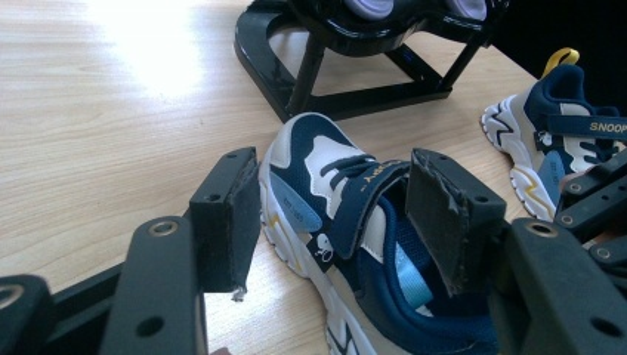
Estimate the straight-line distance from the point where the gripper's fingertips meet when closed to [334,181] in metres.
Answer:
0.09

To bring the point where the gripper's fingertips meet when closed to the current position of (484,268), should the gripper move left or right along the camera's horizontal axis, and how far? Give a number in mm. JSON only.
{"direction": "right", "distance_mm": 33}

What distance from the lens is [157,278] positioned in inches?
2.30

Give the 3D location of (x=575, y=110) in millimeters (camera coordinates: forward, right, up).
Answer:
(318, 265, 67)

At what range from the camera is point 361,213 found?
0.17 meters

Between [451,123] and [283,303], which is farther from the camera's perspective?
[451,123]

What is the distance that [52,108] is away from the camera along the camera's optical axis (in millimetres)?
246

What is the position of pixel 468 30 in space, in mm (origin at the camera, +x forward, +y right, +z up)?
(327, 161, 151)

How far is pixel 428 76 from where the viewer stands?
44.0 cm

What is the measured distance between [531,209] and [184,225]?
367 mm

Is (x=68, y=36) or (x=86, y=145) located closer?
(x=86, y=145)

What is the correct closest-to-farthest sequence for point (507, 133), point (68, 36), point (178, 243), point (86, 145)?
point (178, 243), point (86, 145), point (68, 36), point (507, 133)

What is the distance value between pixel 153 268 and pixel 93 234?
0.17m

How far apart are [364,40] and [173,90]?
0.18 metres

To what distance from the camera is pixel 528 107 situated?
363mm

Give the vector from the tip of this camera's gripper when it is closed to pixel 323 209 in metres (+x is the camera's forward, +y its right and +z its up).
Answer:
(0.085, -0.004, -0.013)

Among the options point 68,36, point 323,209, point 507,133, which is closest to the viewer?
point 323,209

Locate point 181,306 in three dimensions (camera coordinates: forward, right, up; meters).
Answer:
(0.052, -0.022, -0.021)

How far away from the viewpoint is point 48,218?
196mm

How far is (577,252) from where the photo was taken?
2.49 inches

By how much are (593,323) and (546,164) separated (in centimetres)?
34.8

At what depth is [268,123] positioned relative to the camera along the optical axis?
0.31m

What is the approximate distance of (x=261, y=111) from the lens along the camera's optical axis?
31.4 cm

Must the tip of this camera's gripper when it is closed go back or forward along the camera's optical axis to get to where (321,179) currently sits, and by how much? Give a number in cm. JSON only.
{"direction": "forward", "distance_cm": 9.4}

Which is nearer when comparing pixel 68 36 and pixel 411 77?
pixel 68 36

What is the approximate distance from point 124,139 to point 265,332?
0.588 feet
